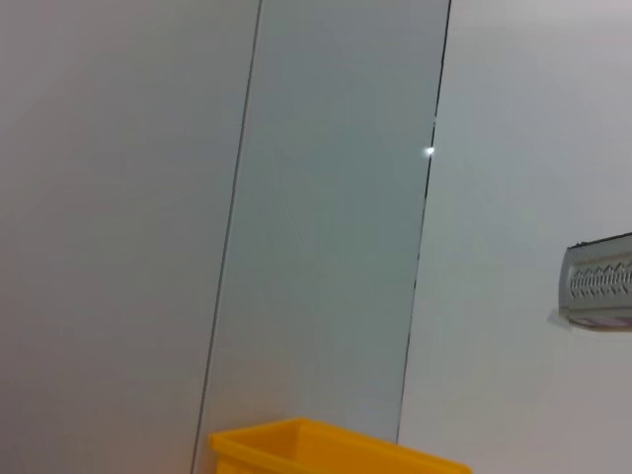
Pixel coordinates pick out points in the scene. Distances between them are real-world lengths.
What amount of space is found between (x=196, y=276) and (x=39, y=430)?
0.166 meters

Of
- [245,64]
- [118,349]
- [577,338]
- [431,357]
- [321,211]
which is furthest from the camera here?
[431,357]

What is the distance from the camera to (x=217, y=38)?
513mm

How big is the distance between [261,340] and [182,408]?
0.109 metres

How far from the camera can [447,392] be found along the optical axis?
0.833 m

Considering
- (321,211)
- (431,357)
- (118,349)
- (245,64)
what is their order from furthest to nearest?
(431,357) > (321,211) > (245,64) > (118,349)

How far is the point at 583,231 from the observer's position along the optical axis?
773mm

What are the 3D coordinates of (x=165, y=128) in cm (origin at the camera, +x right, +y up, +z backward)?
(-11.3, 8.7, -47.3)

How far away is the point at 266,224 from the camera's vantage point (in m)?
0.584

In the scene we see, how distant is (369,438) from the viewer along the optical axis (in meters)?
0.597

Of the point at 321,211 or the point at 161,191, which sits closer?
the point at 161,191

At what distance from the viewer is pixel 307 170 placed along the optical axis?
635mm

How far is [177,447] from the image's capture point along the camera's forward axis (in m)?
0.510

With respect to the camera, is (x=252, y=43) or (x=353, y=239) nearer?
(x=252, y=43)

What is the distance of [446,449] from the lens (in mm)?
825

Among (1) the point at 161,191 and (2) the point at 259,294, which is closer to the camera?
(1) the point at 161,191

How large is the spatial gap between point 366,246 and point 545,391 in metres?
0.294

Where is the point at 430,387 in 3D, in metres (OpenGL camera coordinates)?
(0.169, -0.207, -0.847)

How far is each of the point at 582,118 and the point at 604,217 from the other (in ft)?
0.440

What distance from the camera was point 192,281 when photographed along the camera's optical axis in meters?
0.510

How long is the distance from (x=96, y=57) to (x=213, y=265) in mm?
196

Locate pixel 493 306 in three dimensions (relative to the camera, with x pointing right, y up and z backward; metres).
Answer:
(0.249, -0.090, -0.817)

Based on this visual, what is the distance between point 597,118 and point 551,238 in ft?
0.538
